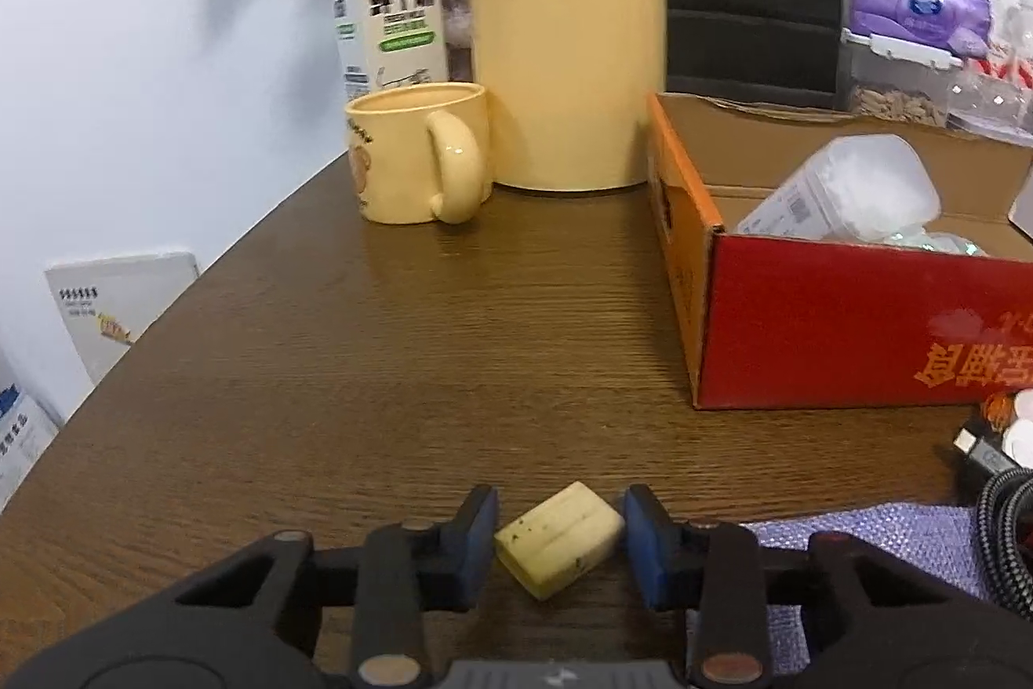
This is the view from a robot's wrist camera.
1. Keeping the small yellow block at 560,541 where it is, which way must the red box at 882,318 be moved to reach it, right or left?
left
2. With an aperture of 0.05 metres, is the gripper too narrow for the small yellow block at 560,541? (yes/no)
No
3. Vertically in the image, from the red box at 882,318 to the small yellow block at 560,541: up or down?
down
